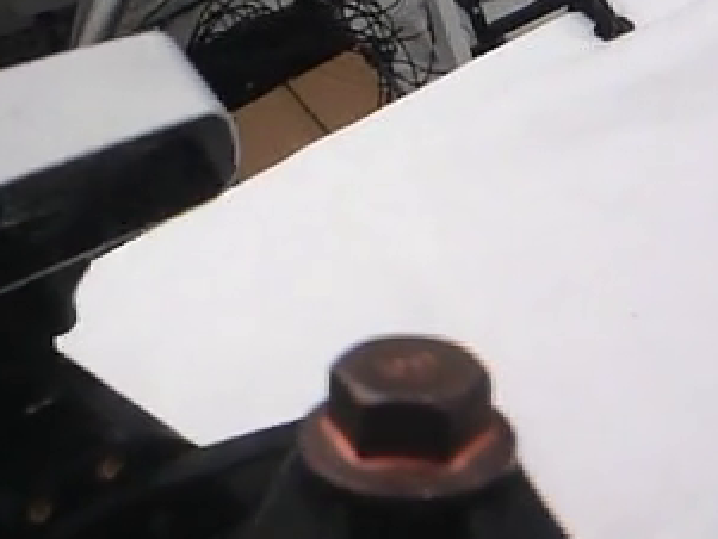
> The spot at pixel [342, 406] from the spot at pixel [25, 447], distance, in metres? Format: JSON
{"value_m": 0.102}
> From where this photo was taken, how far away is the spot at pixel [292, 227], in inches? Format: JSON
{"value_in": 26.5}
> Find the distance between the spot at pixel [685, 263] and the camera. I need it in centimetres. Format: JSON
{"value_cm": 54.0}
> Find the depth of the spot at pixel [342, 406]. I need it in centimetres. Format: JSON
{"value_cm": 10.8}
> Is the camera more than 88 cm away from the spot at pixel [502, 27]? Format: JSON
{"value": true}
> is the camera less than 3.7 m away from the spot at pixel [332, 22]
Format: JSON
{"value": true}
